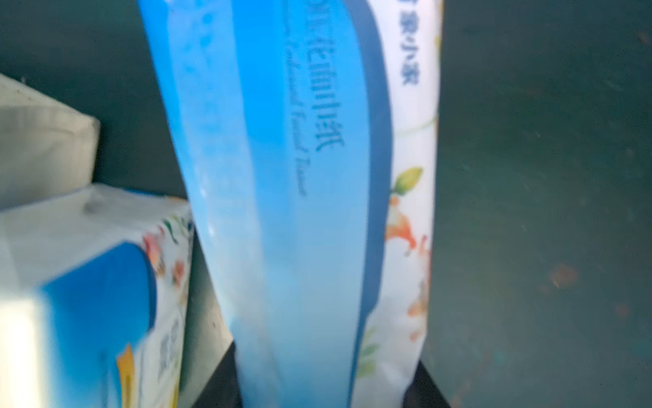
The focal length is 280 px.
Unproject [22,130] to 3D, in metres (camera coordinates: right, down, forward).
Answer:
(-0.143, -0.032, 0.118)

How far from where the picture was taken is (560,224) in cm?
16.1

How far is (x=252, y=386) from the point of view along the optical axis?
71mm

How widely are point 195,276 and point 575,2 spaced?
0.792ft

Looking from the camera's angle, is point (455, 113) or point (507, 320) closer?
point (455, 113)

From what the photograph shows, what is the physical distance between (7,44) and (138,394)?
0.180 m

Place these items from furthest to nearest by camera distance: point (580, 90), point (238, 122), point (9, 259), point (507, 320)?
point (507, 320) > point (580, 90) > point (9, 259) > point (238, 122)

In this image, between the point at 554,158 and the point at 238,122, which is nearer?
the point at 238,122

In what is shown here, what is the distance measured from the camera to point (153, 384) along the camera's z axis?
0.440 ft

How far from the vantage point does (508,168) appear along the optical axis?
0.153 m

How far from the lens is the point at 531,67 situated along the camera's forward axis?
0.142m

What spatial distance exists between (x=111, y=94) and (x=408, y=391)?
18.1 centimetres

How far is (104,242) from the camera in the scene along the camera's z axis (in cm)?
10.0

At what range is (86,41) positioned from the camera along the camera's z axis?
0.132 metres

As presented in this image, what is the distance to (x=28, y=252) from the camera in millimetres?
84

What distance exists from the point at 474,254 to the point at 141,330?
170 millimetres

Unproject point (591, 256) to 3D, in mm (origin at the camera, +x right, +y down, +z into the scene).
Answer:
(147, 27, 166)

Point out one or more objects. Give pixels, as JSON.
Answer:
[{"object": "held pack", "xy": [300, 158]}]
